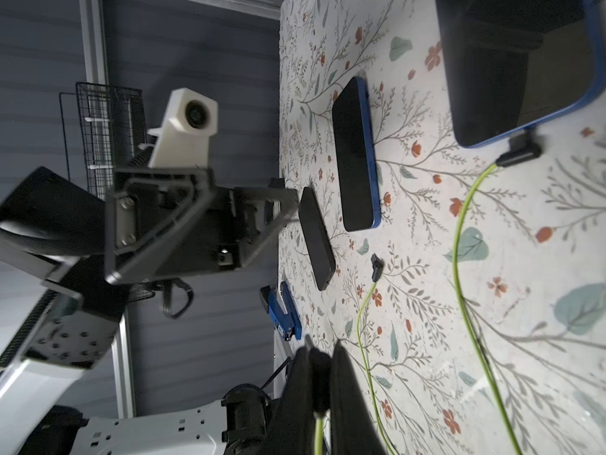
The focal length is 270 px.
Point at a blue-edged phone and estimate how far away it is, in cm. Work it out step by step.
Pixel: (354, 151)
Opposite edges: (347, 83), (363, 229)
Size in pixels = √((363 − 347)² + (229 − 83)²) = 147 px
Real size ≈ 14.7 cm
Depth = focal length × real size / size in pixels = 270 × 14.7 / 147 = 27.0 cm
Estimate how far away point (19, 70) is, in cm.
51.2
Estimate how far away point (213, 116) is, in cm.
23.3
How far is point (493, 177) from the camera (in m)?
0.152
